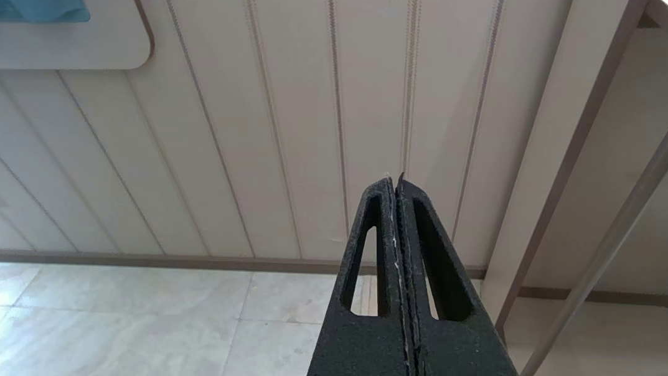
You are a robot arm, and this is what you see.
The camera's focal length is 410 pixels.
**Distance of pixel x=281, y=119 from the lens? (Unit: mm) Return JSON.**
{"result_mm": 730}

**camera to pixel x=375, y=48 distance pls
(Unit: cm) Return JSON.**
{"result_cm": 62.3}

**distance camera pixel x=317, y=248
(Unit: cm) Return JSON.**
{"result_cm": 96.6}

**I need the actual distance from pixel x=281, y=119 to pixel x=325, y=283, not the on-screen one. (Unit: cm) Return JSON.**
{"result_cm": 45.3}

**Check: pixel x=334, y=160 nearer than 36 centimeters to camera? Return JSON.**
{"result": false}

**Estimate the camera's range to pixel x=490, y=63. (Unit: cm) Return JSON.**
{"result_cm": 61.6}

